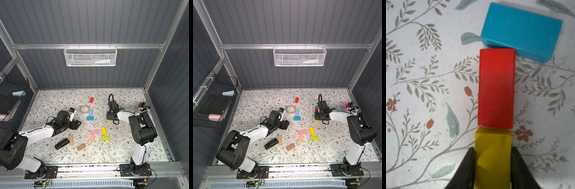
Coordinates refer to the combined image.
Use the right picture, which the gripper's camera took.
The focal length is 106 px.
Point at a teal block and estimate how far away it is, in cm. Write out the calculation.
Position in the image: (520, 30)
Endpoints: (485, 21), (556, 43)
Size in the image = √((556 − 485)² + (43 − 21)²) = 74 px
Actual size ≈ 6.0 cm
Depth = focal length × actual size ÷ size in the image = 106 × 6.0 ÷ 74 = 8.6 cm
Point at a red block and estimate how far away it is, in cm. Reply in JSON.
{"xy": [496, 88], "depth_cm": 8.7}
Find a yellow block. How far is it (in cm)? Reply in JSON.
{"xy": [493, 142], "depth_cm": 8.2}
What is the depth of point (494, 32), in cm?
8.7
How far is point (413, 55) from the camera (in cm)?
11.1
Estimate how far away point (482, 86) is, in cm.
8.8
